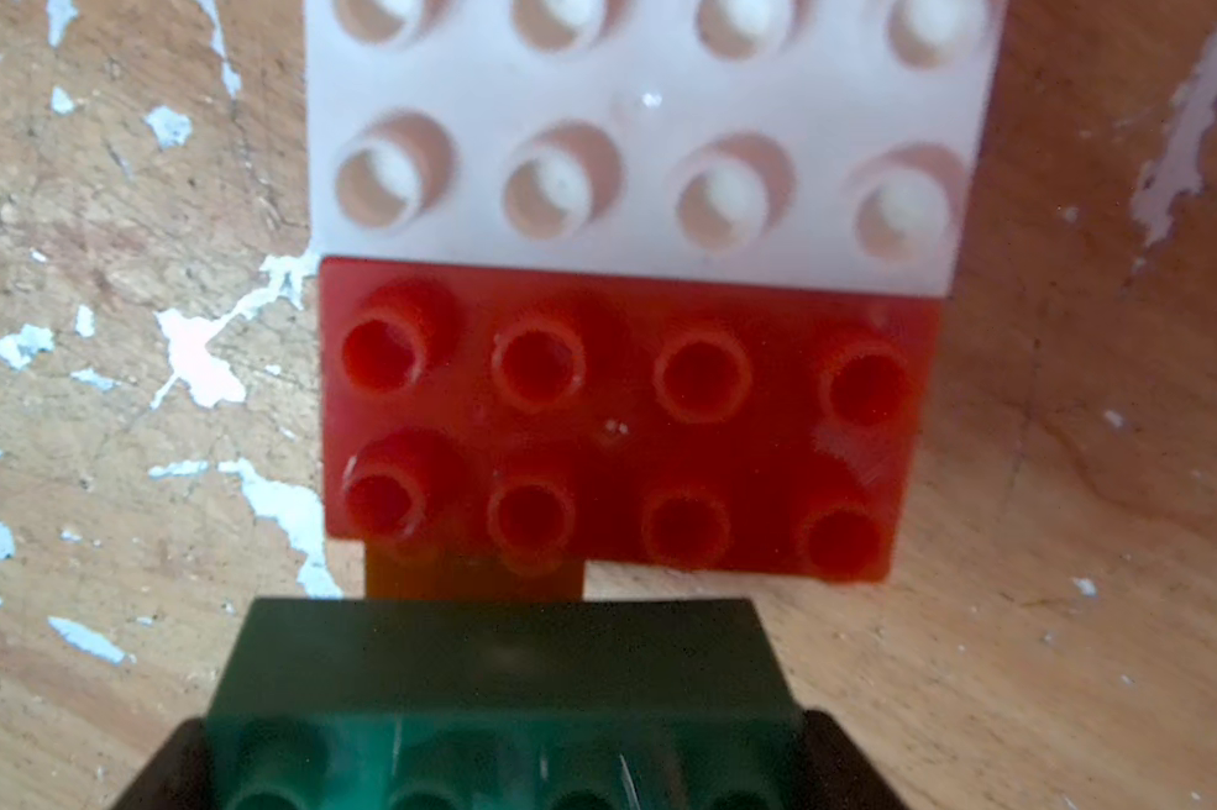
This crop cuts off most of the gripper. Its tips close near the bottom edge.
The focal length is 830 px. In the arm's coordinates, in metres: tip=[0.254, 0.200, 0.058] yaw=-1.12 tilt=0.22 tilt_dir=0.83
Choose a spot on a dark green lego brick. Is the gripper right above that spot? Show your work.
Dark green lego brick: pixel (487, 777)
Spot straight below the gripper: (514, 763)
Error right in the picture ≈ -0.003 m
Error up in the picture ≈ 0.006 m
Picture right, in the arm's axes = (cos(yaw), sin(yaw)) = (cos(-1.12), sin(-1.12)) = (0.436, -0.900)
Picture up, in the arm's axes = (-sin(yaw), cos(yaw)) = (0.900, 0.436)
Move = error right × picture right + error up × picture up = -0.003 × (0.436, -0.900) + 0.006 × (0.900, 0.436) = (0.004, 0.005) m
Target = tip + move = (0.254, 0.200) + (0.004, 0.005) = (0.258, 0.205) m
Distance to move = √(0.004² + 0.005²) = 0.006 m
Lined up (within 0.02 m)? 0.006 < 0.02, so yes
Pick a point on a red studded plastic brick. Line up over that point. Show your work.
Red studded plastic brick: pixel (552, 416)
Spot straight below the gripper: (514, 763)
Error right in the picture ≈ 0.003 m
Error up in the picture ≈ 0.039 m
Picture right, in the arm's axes = (cos(yaw), sin(yaw)) = (cos(-1.12), sin(-1.12)) = (0.436, -0.900)
Picture up, in the arm's axes = (-sin(yaw), cos(yaw)) = (0.900, 0.436)
Move = error right × picture right + error up × picture up = 0.003 × (0.436, -0.900) + 0.039 × (0.900, 0.436) = (0.036, 0.014) m
Target = tip + move = (0.254, 0.200) + (0.036, 0.014) = (0.290, 0.214) m
Distance to move = √(0.036² + 0.014²) = 0.039 m
Lined up before the move (within 0.02 m)? 0.039 ≥ 0.02, so no
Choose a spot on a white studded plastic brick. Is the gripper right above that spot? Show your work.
White studded plastic brick: pixel (676, 98)
Spot straight below the gripper: (514, 763)
Error right in the picture ≈ 0.015 m
Error up in the picture ≈ 0.070 m
Picture right, in the arm's axes = (cos(yaw), sin(yaw)) = (cos(-1.12), sin(-1.12)) = (0.436, -0.900)
Picture up, in the arm's axes = (-sin(yaw), cos(yaw)) = (0.900, 0.436)
Move = error right × picture right + error up × picture up = 0.015 × (0.436, -0.900) + 0.070 × (0.900, 0.436) = (0.070, 0.017) m
Target = tip + move = (0.254, 0.200) + (0.070, 0.017) = (0.324, 0.217) m
Distance to move = √(0.070² + 0.017²) = 0.072 m
Lined up (within 0.02 m)? 0.072 ≥ 0.02, so no
